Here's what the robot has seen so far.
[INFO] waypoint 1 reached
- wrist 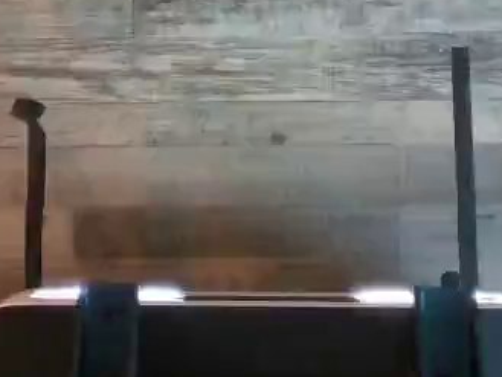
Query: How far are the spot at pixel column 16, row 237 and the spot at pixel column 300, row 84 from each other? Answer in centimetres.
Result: 34.9 centimeters
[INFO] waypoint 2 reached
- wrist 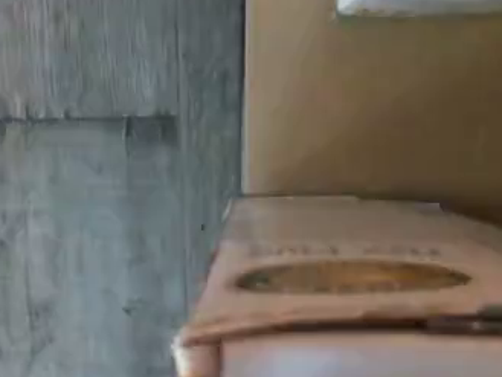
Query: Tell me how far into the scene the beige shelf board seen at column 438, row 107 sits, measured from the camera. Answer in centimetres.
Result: 30.3 centimeters
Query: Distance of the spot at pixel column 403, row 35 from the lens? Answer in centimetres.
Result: 30.1 centimeters
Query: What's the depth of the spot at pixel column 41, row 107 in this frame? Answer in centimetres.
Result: 37.8 centimeters
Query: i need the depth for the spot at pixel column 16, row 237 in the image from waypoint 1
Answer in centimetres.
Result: 98.7 centimeters
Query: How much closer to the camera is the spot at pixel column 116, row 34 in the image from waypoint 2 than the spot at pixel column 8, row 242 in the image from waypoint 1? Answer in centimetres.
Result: 60.8 centimeters
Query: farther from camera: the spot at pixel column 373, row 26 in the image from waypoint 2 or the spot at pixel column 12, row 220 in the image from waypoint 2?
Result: the spot at pixel column 12, row 220 in the image from waypoint 2
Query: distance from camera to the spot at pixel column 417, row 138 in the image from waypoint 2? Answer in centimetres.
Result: 30.3 centimeters
